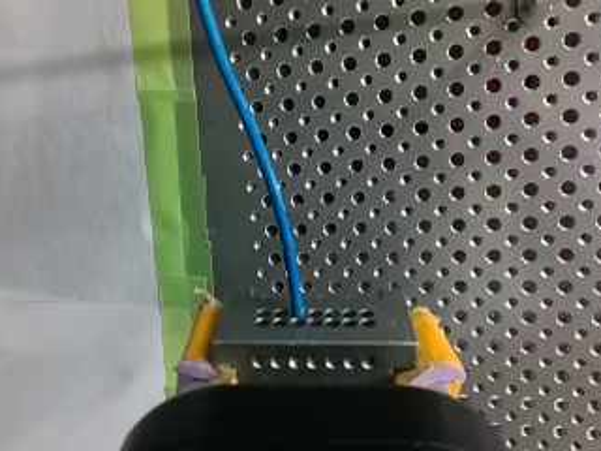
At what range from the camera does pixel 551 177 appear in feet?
1.062

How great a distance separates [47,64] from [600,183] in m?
0.360

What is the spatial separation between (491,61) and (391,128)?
2.59 inches

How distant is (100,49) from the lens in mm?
378

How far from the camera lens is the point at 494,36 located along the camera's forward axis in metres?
0.312

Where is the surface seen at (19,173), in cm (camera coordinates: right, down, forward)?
(-21.1, -3.9, 43.1)

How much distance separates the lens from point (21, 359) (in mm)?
480

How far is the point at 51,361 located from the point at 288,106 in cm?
29.3

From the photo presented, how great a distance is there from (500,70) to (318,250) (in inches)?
6.03

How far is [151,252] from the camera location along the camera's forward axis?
0.406m

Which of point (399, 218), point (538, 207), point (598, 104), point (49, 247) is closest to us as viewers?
point (598, 104)

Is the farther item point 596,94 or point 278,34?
point 278,34

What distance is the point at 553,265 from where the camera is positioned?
1.101ft

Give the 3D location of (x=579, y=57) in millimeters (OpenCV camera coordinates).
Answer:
(149, -90, 304)

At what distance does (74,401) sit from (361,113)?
13.06 inches

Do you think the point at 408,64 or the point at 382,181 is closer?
the point at 408,64

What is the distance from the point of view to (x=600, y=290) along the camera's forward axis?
0.336 metres

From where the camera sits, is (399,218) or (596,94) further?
(399,218)

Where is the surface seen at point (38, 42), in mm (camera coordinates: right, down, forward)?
(-177, -124, 391)

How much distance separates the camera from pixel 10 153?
428mm

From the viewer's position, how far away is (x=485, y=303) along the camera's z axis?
0.352m

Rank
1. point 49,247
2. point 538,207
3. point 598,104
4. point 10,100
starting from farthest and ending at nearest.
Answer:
1. point 49,247
2. point 10,100
3. point 538,207
4. point 598,104

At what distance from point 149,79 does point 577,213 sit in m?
0.275
